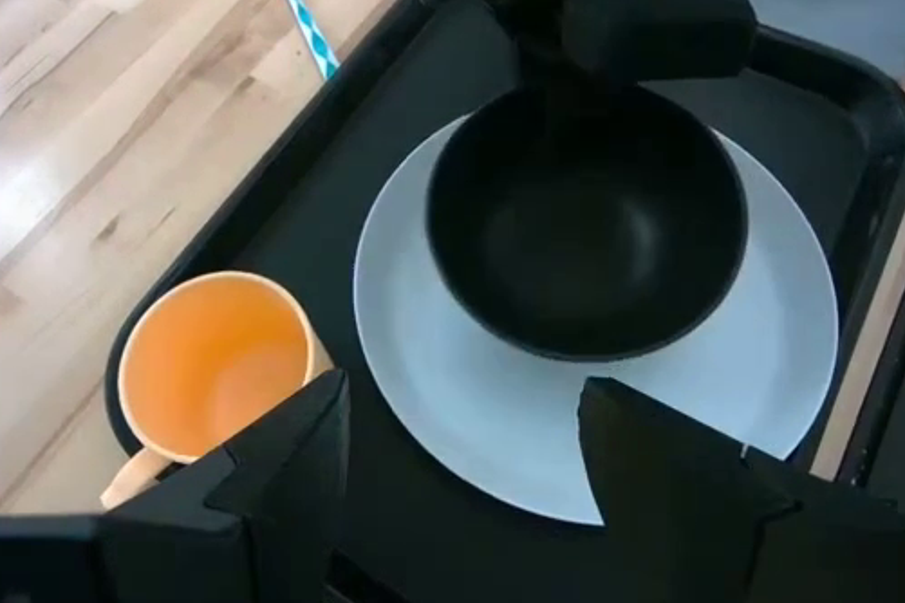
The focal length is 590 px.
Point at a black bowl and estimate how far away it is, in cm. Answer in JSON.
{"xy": [589, 206], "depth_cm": 35.2}
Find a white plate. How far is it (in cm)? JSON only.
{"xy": [481, 398], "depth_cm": 34.1}
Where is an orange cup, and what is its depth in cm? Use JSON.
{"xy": [223, 352], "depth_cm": 33.0}
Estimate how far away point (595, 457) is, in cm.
9.8
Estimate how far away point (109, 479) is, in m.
0.34
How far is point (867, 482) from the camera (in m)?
0.32
